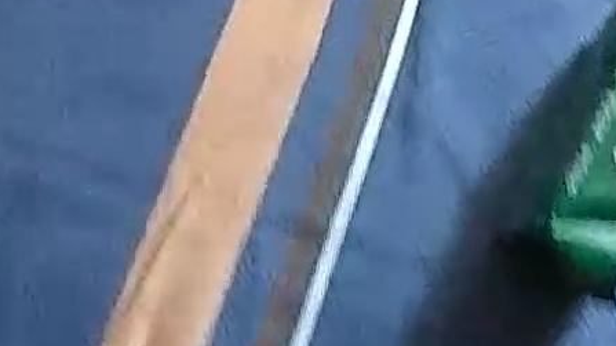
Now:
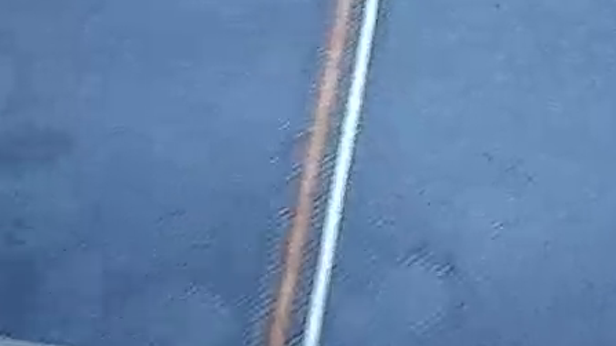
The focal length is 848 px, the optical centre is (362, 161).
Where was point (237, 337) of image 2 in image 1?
out of view
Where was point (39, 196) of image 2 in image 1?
out of view
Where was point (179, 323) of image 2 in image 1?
out of view
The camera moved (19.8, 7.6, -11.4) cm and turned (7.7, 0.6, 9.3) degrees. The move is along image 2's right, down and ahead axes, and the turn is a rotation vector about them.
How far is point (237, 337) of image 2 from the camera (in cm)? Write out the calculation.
Same point in image 1: out of view, so can't triangulate
Depth by eye: about 23.9 cm
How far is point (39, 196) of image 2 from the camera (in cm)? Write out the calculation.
Same point in image 1: out of view, so can't triangulate
Depth by eye: about 27.1 cm
